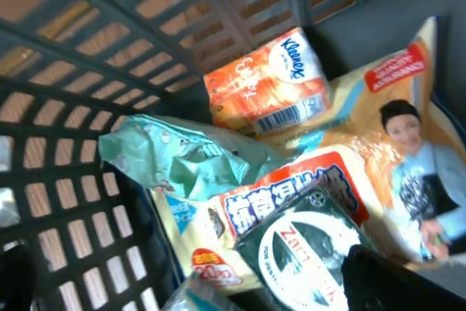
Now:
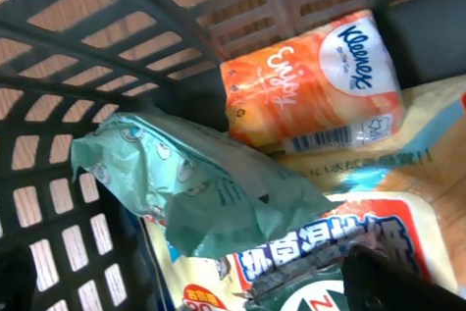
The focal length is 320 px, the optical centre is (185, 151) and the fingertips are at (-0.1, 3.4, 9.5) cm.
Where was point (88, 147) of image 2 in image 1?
[111, 141]
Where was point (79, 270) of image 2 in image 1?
[107, 246]
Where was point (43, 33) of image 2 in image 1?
[82, 56]
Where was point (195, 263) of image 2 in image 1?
[198, 229]
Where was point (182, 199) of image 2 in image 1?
[179, 157]
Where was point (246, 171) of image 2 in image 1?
[221, 139]
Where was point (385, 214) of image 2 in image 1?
[327, 165]
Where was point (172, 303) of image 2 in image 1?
[183, 274]
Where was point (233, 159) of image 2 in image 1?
[214, 132]
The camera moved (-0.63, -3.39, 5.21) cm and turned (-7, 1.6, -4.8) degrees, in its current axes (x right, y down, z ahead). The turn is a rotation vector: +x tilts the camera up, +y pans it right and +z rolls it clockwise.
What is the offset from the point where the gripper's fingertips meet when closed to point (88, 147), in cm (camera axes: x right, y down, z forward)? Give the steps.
In image 1: (111, 141)
Lens distortion: small
Corrected for the turn = (111, 141) rotated by (7, -1.6, 4.8) degrees = (103, 95)
Shift in y = 95 - 147 = -52 px
Pixels from centre = 95 - 151 = -56 px
Depth = (focal length · move down - pixels from centre · move ahead) / shift = (320 · (-3.39) - (-56) · 5.21) / (-52) = (-1084.8 - (-291.76)) / (-52) = -793.04 / (-52) = 15.3 cm
Right of the camera = (x - centre x) · depth / focal length = (88 - 185) · 15.3 / 320 = -4.6 cm
Down from the camera = (y - centre y) · depth / focal length = (147 - 151) · 15.3 / 320 = -0.2 cm
Offset = (right, down, depth) - fingertips = (-4.6, -0.2, 15.3) - (-0.1, 3.4, 9.5) = (-4.5, -3.6, 5.8) cm
Would the fingertips close on that exact spot? no
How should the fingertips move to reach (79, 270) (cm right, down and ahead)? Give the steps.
In image 1: (107, 246)
Lens distortion: small
Corrected for the turn = (107, 246) rotated by (7, -1.6, 4.8) degrees = (94, 198)
Shift in y = 198 - 270 = -72 px
Pixels from centre = 198 - 151 = 47 px
Depth = (focal length · move down - pixels from centre · move ahead) / shift = (320 · (-3.39) - 47 · 5.21) / (-72) = (-1084.8 - 244.87) / (-72) = -1329.67 / (-72) = 18.5 cm
Right of the camera = (x - centre x) · depth / focal length = (79 - 185) · 18.5 / 320 = -6.1 cm
Down from the camera = (y - centre y) · depth / focal length = (270 - 151) · 18.5 / 320 = 6.9 cm
Offset = (right, down, depth) - fingertips = (-6.1, 6.9, 18.5) - (-0.1, 3.4, 9.5) = (-6.0, 3.5, 9.0) cm
Would the fingertips close on that exact spot? no
